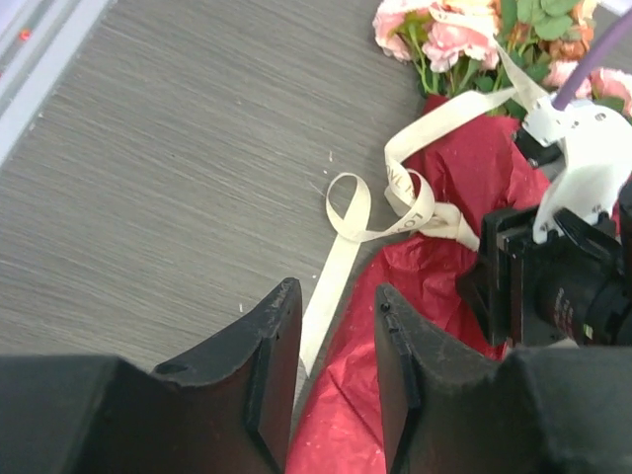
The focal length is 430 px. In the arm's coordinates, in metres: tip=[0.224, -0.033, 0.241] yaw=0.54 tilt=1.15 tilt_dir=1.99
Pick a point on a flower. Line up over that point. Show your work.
Flower: pixel (614, 83)
Spot straight below the gripper: (268, 329)
Offset right in the image ≈ 0.341 m
Offset up in the image ≈ 0.252 m
Image right, in the arm's axes = (cos(yaw), sin(yaw)) = (cos(0.54), sin(0.54)) = (0.858, 0.514)
Image up, in the arm's axes = (-sin(yaw), cos(yaw)) = (-0.514, 0.858)
Move = offset right × image right + offset up × image up = 0.341 × (0.858, 0.514) + 0.252 × (-0.514, 0.858) = (0.163, 0.391) m
New position = tip + move = (0.224, -0.033) + (0.163, 0.391) = (0.387, 0.358) m
Distance to move = √(0.163² + 0.391²) = 0.424 m
Lined up before the move (within 0.02 m)? 0.424 ≥ 0.02, so no
